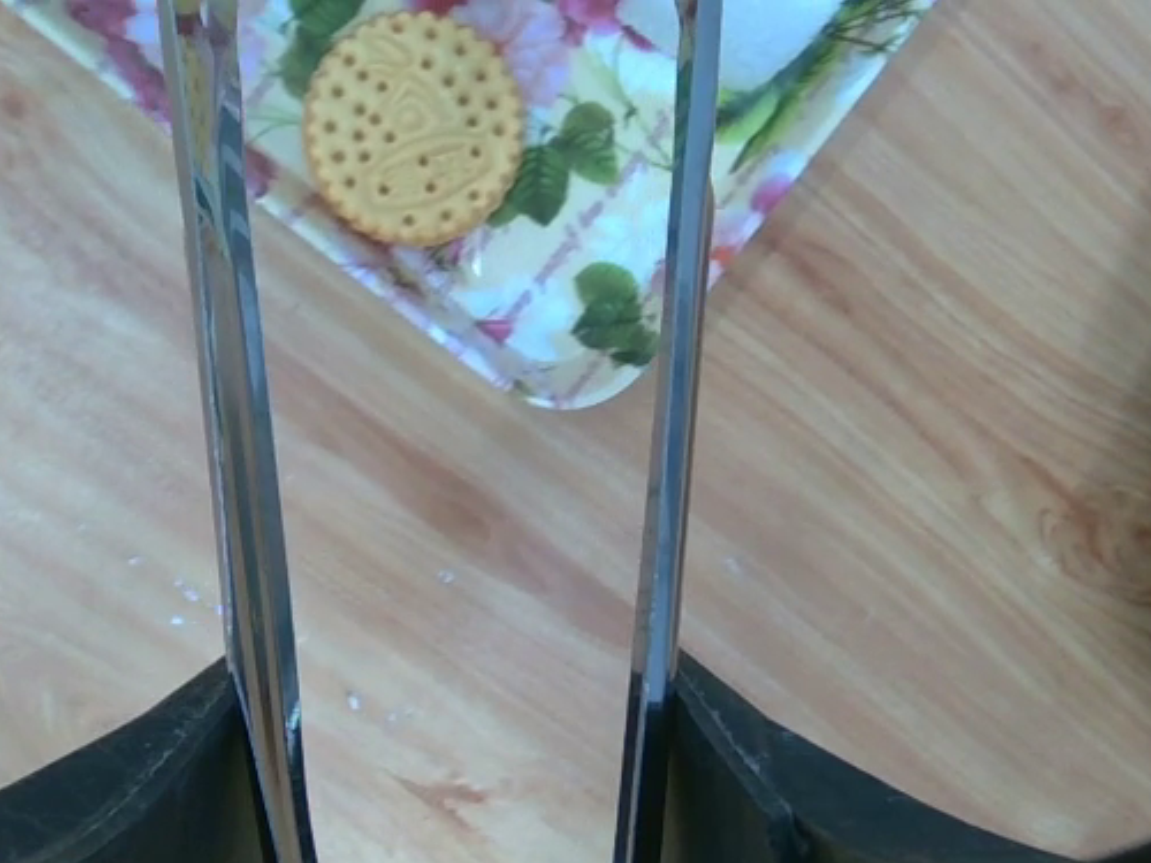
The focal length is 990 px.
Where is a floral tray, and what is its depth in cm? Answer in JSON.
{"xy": [530, 295], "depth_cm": 23.5}
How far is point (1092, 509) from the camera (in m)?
0.265
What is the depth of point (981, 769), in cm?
27.7
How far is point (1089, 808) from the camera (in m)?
0.284
